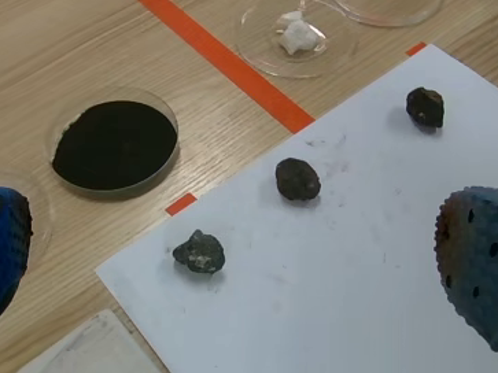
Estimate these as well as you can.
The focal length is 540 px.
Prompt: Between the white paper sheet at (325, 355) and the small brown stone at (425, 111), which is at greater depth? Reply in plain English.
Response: Of the white paper sheet at (325, 355) and the small brown stone at (425, 111), the one farther from the camera is the small brown stone.

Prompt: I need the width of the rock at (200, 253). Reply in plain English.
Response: In reality, the rock at (200, 253) is 25 millimetres wide.

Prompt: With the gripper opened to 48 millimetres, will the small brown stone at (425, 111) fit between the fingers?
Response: yes

